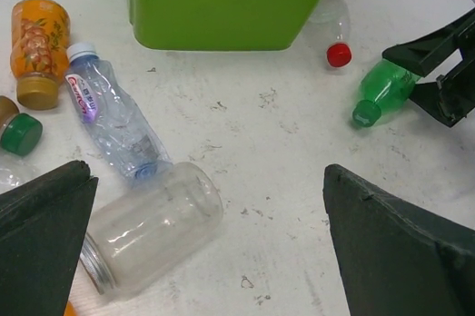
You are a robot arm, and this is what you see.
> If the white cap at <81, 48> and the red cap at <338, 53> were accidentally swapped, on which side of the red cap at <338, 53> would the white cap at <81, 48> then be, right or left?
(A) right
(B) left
(A)
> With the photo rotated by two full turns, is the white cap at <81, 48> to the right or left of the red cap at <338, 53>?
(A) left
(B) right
(A)
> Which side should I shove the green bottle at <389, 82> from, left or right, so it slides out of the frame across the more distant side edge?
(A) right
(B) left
(A)
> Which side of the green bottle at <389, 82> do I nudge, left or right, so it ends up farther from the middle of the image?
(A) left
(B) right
(A)
